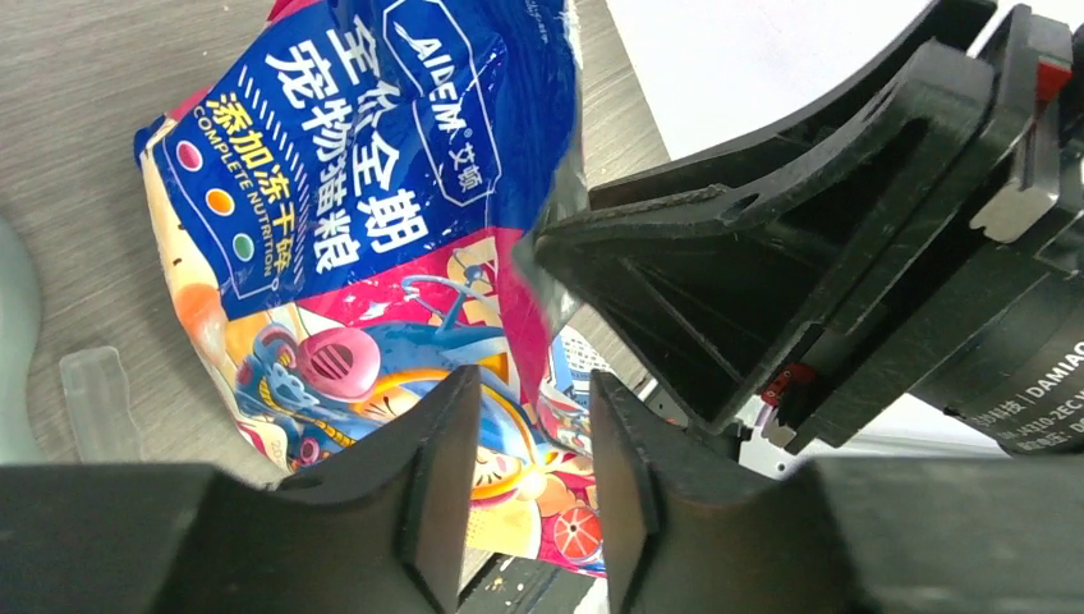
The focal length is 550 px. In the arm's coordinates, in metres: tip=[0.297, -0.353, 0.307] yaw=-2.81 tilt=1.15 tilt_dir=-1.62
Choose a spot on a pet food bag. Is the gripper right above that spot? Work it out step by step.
Pet food bag: at (359, 173)
Spot straight below the gripper: (399, 378)
Offset right in the image ≈ -0.029 m
Offset up in the image ≈ 0.067 m
Image right, in the arm's axes = (cos(yaw), sin(yaw)) = (cos(-2.81), sin(-2.81)) = (-0.946, -0.326)
Image up, in the arm's axes = (-sin(yaw), cos(yaw)) = (0.326, -0.946)
Move = offset right × image right + offset up × image up = -0.029 × (-0.946, -0.326) + 0.067 × (0.326, -0.946) = (0.049, -0.054) m
Target = tip + move = (0.297, -0.353) + (0.049, -0.054) = (0.346, -0.407) m
Distance to move = √(0.049² + (-0.054)²) = 0.073 m
Lined up (within 0.02 m)? 0.073 ≥ 0.02, so no
